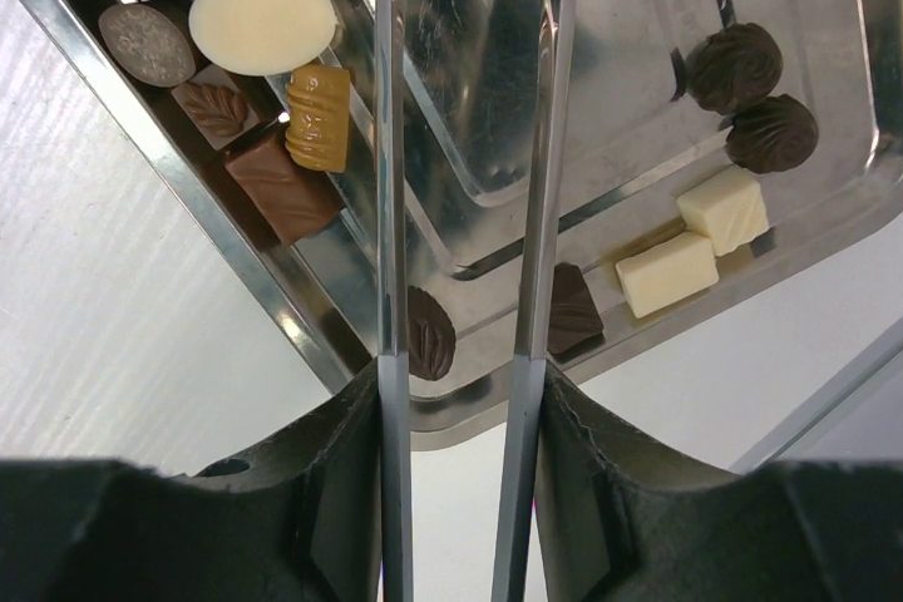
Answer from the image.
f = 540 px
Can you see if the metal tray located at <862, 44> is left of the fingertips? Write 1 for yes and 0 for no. 0
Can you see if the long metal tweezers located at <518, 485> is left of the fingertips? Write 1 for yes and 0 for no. 0
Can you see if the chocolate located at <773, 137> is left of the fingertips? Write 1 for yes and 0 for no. 0
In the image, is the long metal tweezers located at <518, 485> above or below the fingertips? below
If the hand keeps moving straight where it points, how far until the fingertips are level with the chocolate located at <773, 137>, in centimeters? 8.6 cm
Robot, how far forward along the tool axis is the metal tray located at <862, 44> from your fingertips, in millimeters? 118 mm
